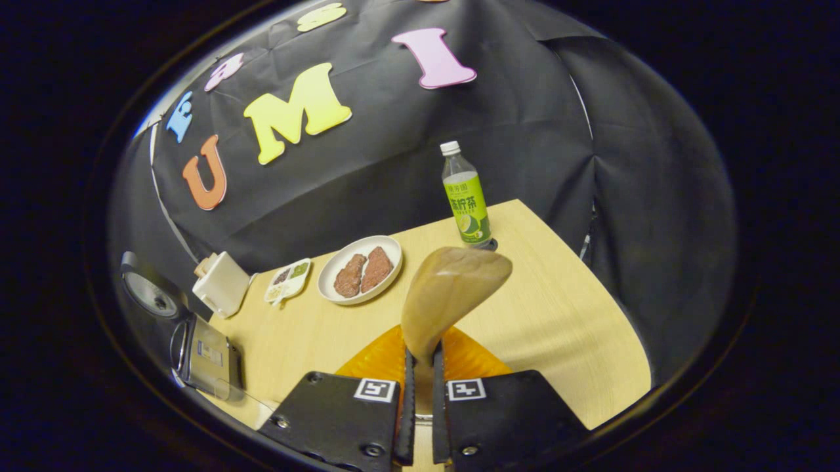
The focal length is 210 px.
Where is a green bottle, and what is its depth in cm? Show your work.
Pixel: (464, 196)
Edges: (448, 198), (482, 189)
Apparent span = √((482 - 448)² + (198 - 189)²) = 35 px
Physical span ≈ 5.7 cm
Distance from the camera = focal length · physical span / apparent span = 210 · 5.7 / 35 = 34.2 cm
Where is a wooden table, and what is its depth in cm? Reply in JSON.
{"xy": [545, 314], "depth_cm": 22.3}
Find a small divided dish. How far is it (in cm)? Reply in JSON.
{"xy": [287, 281], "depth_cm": 47.8}
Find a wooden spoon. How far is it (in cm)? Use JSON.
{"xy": [446, 295], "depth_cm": 7.8}
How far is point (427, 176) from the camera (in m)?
0.550
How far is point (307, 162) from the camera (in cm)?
50.8
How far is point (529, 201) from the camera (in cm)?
58.9
